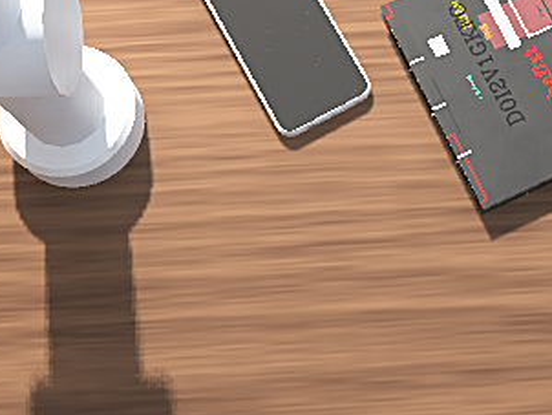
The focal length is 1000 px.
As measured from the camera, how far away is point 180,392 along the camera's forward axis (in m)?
0.67

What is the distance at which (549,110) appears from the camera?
0.67 meters

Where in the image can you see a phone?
[280,31]

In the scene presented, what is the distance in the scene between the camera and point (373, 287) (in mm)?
669

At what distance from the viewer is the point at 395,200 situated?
681 mm

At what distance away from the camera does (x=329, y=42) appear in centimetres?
70.5

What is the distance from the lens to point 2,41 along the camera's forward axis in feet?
1.73

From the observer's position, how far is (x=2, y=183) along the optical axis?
71.4cm

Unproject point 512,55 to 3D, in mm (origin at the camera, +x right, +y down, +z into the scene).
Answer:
(165, -106, 683)

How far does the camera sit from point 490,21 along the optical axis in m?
0.69

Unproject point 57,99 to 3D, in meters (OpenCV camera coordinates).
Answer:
(-0.129, -0.065, 0.612)
